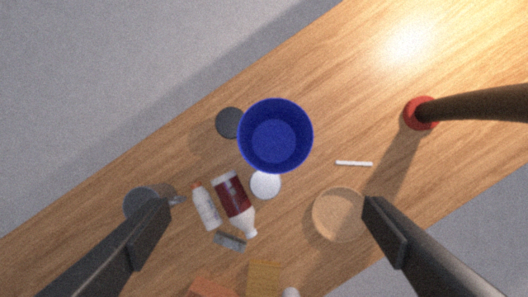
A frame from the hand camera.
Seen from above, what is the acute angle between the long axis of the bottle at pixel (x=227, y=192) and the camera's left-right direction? about 64°
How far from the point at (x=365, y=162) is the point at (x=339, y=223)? about 174 mm
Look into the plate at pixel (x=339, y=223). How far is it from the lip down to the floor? about 14 mm
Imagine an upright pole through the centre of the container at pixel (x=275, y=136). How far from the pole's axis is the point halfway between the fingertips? about 53 mm
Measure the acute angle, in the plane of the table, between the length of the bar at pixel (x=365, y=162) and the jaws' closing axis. about 3°
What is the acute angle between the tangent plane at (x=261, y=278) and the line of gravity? about 90°
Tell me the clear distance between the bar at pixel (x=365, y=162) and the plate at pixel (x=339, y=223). about 56 mm
